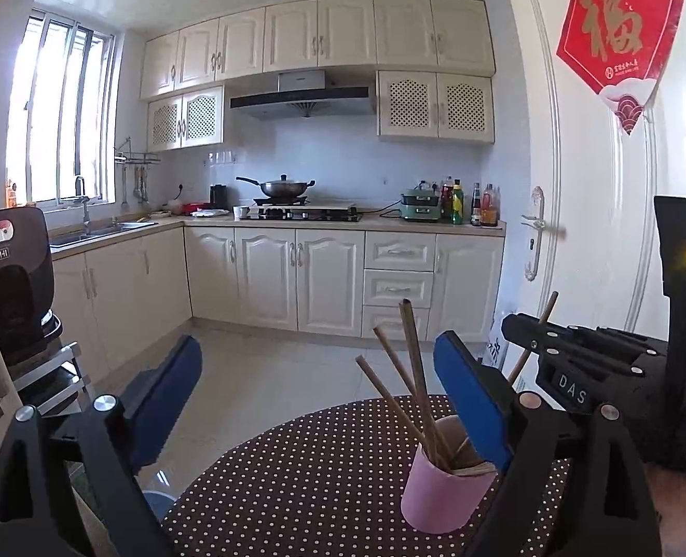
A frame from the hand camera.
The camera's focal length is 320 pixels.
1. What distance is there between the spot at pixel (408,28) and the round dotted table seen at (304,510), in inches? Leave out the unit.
85.6
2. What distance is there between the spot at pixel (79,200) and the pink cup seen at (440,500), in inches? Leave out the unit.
86.4
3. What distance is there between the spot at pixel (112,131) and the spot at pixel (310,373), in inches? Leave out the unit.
83.1
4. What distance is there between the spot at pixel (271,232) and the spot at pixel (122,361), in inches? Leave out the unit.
45.1
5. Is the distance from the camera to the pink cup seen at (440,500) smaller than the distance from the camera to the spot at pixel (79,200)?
Yep
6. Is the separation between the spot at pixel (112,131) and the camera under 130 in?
Yep
